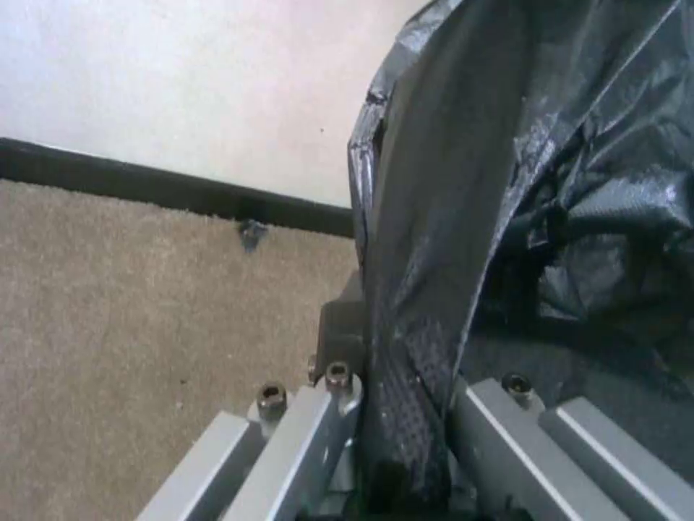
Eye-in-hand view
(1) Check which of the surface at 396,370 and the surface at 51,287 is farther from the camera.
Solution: The surface at 51,287 is the farther one.
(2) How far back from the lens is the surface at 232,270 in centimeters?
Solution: Roughly 54 cm.
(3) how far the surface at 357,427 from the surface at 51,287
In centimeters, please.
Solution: Roughly 50 cm in a straight line.
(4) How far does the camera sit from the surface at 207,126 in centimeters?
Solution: About 45 cm.
